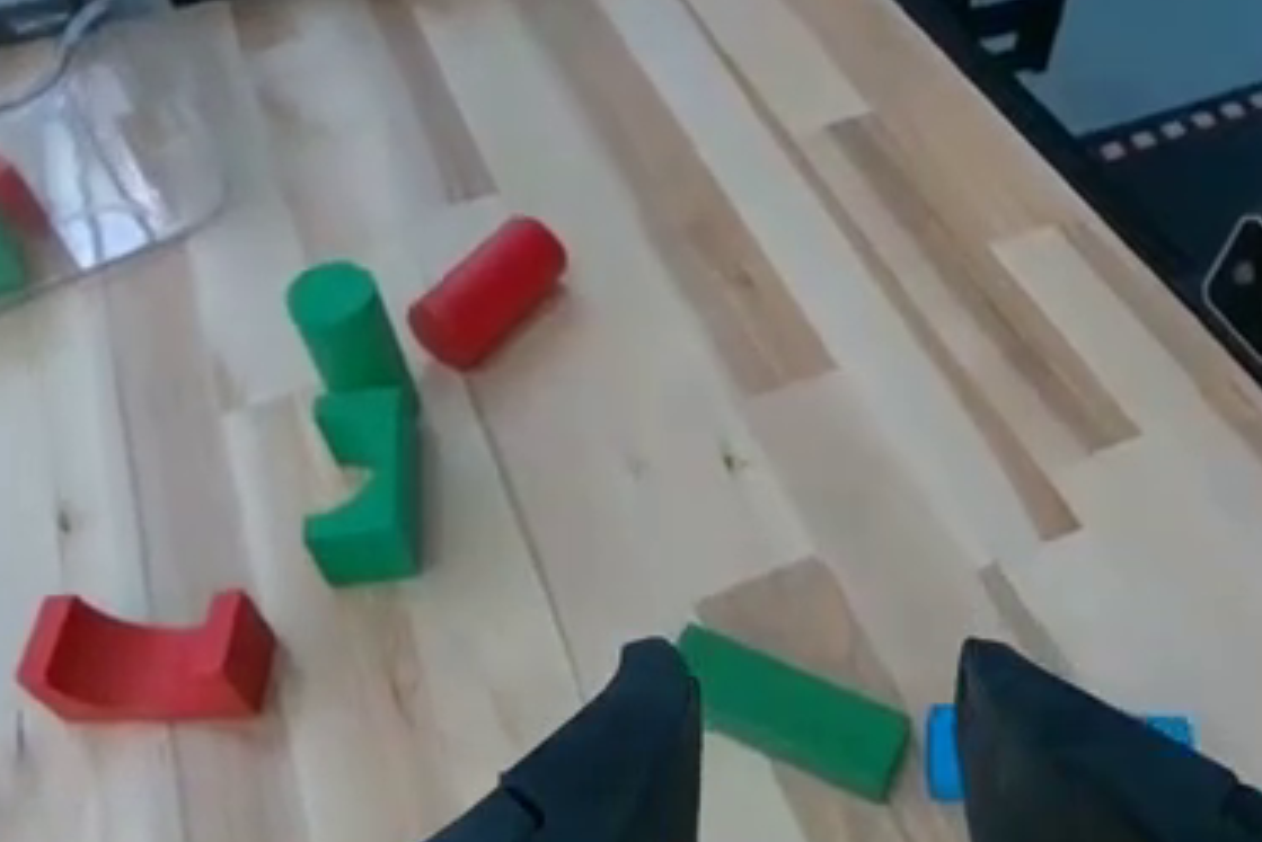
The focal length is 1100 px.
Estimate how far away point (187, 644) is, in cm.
33.8
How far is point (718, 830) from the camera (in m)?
0.315
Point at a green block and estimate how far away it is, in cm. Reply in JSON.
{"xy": [800, 718], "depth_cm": 31.9}
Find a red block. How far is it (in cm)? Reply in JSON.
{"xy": [109, 667], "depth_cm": 33.1}
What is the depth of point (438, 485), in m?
0.387
